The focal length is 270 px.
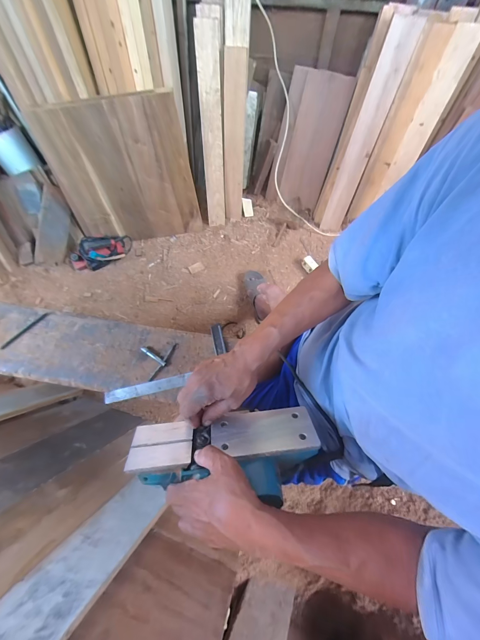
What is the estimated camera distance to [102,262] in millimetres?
1360

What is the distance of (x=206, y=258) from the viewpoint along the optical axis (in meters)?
1.429

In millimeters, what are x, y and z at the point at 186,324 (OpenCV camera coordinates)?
(-268, 24, 1349)

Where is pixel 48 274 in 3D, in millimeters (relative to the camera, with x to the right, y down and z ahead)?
(-992, -238, 1390)

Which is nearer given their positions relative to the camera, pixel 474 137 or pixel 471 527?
pixel 474 137

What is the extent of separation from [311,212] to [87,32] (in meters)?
1.198

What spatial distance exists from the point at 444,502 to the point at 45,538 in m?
0.688

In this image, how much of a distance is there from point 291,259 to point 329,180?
417mm

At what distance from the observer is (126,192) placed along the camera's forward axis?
1.295 m

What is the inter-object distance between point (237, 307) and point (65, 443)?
86.6 cm

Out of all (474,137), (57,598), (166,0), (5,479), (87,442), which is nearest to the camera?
(474,137)

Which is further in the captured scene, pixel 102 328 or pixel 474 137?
pixel 102 328

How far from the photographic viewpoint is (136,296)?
138.4 centimetres

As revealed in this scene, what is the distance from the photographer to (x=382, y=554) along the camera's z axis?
295 millimetres

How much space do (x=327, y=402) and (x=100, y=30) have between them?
1.419 m

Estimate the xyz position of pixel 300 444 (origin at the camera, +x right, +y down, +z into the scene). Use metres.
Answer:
(0.087, 0.180, 0.387)

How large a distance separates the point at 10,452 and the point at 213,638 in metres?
0.677

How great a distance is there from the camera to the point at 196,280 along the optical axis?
1399 mm

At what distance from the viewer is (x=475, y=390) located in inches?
8.05

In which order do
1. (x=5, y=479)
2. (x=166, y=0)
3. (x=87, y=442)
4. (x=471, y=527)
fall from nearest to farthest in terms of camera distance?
(x=471, y=527)
(x=5, y=479)
(x=87, y=442)
(x=166, y=0)

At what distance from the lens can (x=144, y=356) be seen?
661 millimetres

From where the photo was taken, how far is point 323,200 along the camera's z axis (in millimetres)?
1419

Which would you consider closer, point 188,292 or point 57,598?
point 57,598
